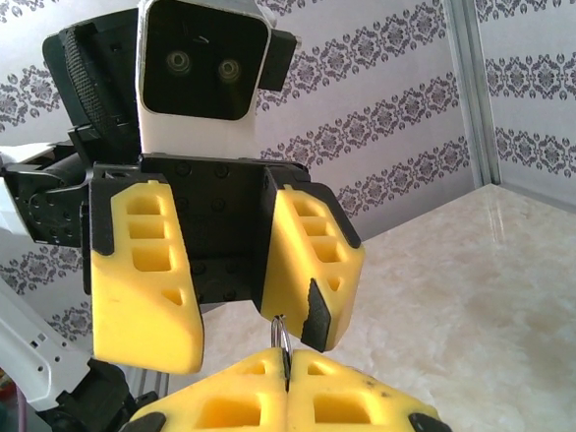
Prompt: Tell me which of the surface at (96, 178) and the surface at (539, 175) is more distant from the lens.
Response: It would be the surface at (539, 175).

Prompt: i need the depth for the surface at (35, 197)
[centimeters]
Response: The surface at (35, 197) sits about 24.2 centimeters away.

Prompt: depth check: the surface at (475, 233) vs the surface at (162, 72), which is farther
Response: That's the surface at (475, 233).

Prompt: How much distance separates the camera from the surface at (318, 296) (centimeters)?
Response: The depth is 12.0 centimeters.

Prompt: Can you tell how far the surface at (246, 236) is from the camera (centimeters)?
Response: About 18.0 centimeters from the camera.

Prompt: Measure the straight-line distance from the surface at (318, 296) to the surface at (246, 236). [centimeters]
Response: Best guess: 6.8 centimeters.

Prompt: Please give distance of the surface at (35, 197) from the surface at (162, 72). [centimeters]
Response: Straight line: 15.7 centimeters.

